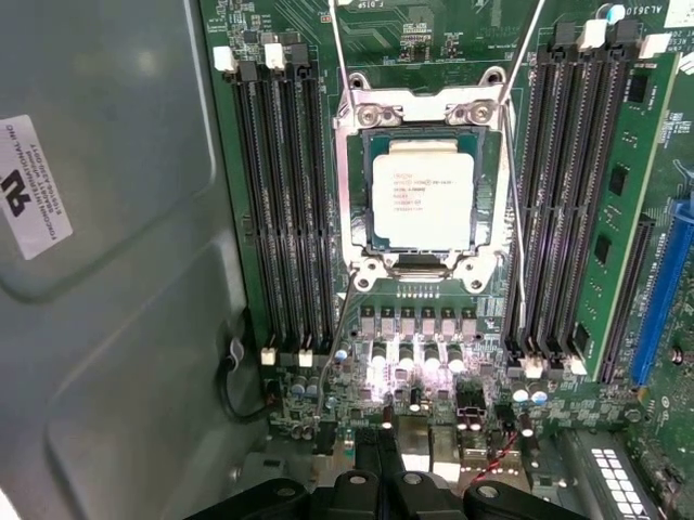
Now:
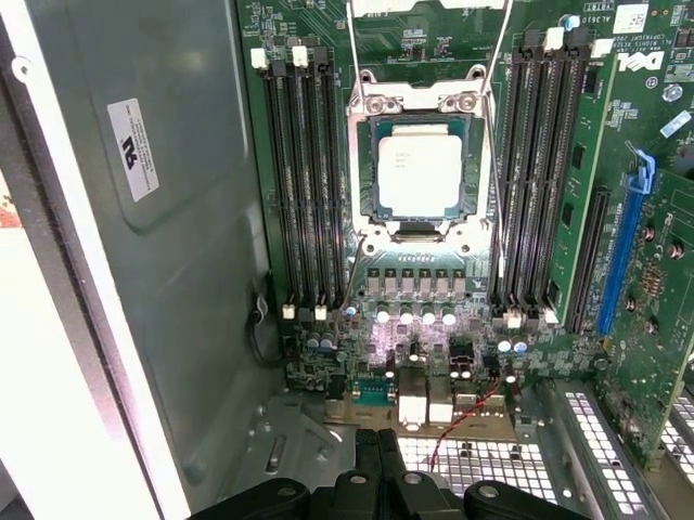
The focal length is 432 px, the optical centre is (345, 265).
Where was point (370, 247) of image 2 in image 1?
[363, 282]
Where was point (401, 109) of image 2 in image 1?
[400, 121]
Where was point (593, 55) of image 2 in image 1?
[643, 55]
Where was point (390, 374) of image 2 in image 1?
[388, 425]
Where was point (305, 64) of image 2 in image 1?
[281, 66]
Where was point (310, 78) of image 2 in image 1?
[289, 83]
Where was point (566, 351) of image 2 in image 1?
[592, 400]
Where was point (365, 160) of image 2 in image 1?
[357, 181]
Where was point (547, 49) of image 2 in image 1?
[583, 47]
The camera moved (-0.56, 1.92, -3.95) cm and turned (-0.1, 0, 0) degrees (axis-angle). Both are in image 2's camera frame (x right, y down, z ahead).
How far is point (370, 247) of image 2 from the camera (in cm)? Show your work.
Match in image 1: (363, 282)
Lens distortion: small
Without the rotation = (363, 282) rotated by (0.1, 0, 0) degrees = (363, 281)
Shift in y = 281 - 247 = 34 px
Pixels from centre = 281 - 265 = 16 px
Depth = (focal length * move down - pixels from centre * move ahead) / shift = (432 * 1.92 - 16 * (-3.95)) / 34 = (829.44 - (-63.2)) / 34 = 892.64 / 34 = 26.3 cm
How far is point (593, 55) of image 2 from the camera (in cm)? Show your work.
Match in image 1: (643, 55)
Lens distortion: small
Without the rotation = (643, 55) rotated by (0.1, 0, 0) degrees = (643, 54)
Shift in x = 643 - 593 = 50 px
Pixels from centre = 643 - 345 = 298 px
Depth = (focal length * move right - pixels from centre * move ahead) / shift = (432 * (-0.56) - 298 * (-3.95)) / 50 = (-241.92 - (-1177.1)) / 50 = 935.18 / 50 = 18.7 cm
